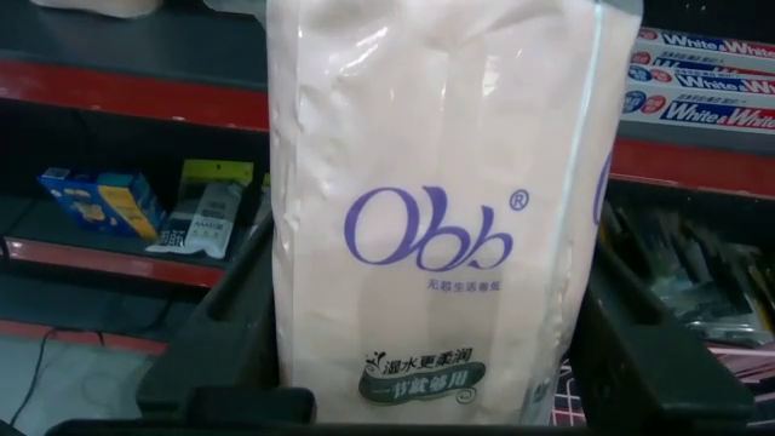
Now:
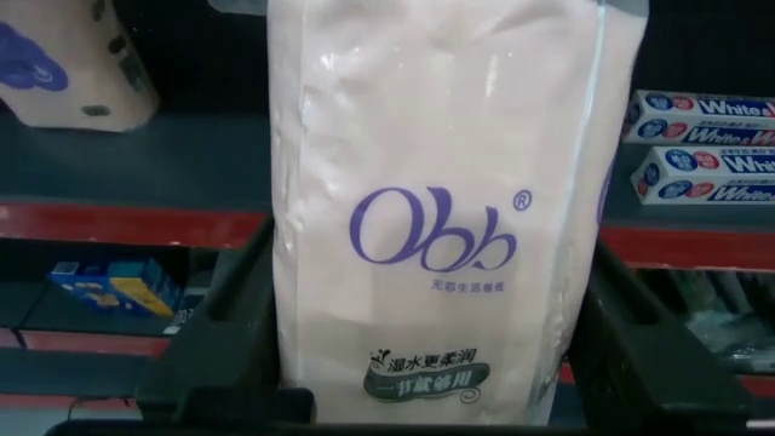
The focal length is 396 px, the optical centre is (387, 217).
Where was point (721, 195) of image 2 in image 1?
[672, 113]
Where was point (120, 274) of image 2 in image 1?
[108, 183]
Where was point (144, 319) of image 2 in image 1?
[128, 237]
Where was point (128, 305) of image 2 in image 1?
[113, 221]
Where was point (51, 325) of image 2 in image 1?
[36, 235]
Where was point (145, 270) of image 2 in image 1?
[134, 183]
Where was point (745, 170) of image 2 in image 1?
[694, 85]
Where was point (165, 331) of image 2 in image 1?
[147, 248]
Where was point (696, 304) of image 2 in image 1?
[660, 270]
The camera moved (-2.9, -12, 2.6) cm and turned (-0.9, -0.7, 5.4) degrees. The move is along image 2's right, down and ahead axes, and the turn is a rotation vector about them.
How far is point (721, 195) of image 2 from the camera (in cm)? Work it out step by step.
Same point in image 1: (672, 113)
Lens distortion: small
With the camera's turn undone = (672, 113) rotated by (0.9, 0.7, -5.4) degrees = (669, 78)
Shift in y = 78 - 195 = -117 px
Pixels from centre = 78 - 217 = -139 px
Depth = (focal length * move down - pixels from centre * move ahead) / shift = (396 * (-12) - (-139) * 2.6) / (-117) = (-4752 - (-361.4)) / (-117) = -4390.6 / (-117) = 37.5 cm
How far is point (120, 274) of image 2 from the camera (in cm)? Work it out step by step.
Same point in image 1: (108, 183)
Lens distortion: small
With the camera's turn undone = (108, 183) rotated by (0.9, 0.7, -5.4) degrees = (113, 203)
Shift in y = 203 - 274 = -71 px
Pixels from centre = 203 - 217 = -14 px
Depth = (focal length * move down - pixels from centre * move ahead) / shift = (396 * (-12) - (-14) * 2.6) / (-71) = (-4752 - (-36.4)) / (-71) = -4715.6 / (-71) = 66.4 cm
